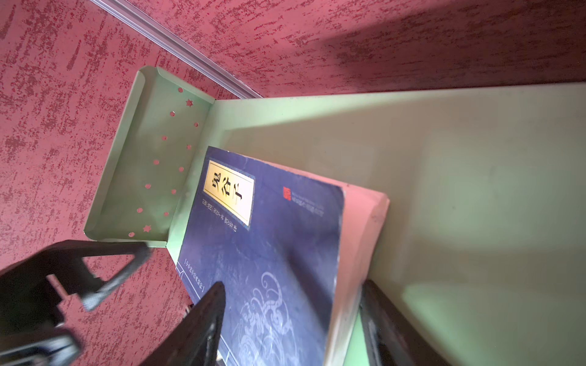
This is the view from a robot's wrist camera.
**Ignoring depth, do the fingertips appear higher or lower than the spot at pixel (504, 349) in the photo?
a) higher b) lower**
a

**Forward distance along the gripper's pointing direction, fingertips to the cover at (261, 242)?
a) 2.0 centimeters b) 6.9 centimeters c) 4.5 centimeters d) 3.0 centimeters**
d

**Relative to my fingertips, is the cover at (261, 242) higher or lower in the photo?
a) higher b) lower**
a

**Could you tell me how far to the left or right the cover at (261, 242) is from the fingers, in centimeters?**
left by 1.5 centimeters

